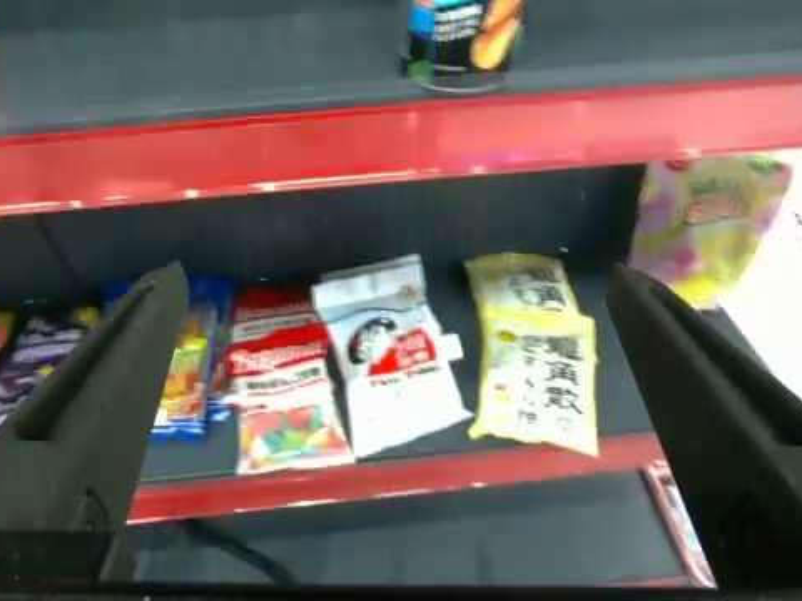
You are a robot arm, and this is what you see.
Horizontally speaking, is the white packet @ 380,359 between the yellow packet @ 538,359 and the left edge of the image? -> yes
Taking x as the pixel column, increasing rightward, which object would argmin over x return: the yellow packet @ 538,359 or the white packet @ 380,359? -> the white packet
